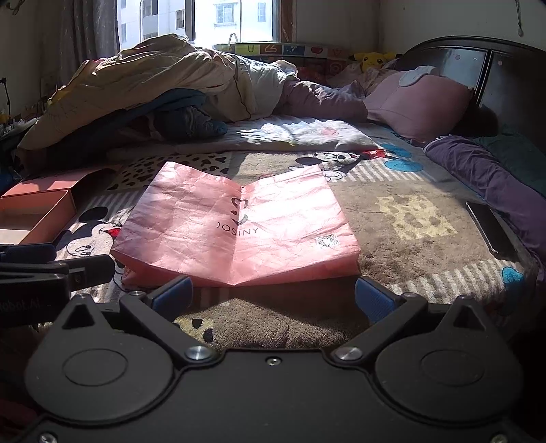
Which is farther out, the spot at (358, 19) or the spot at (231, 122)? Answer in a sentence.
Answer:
That would be the spot at (358, 19).
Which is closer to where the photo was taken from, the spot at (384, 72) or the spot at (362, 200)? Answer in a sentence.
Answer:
The spot at (362, 200) is in front.
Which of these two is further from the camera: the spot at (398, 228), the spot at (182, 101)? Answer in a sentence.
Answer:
The spot at (182, 101) is further.
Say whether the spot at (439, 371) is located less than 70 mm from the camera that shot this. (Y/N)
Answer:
Y
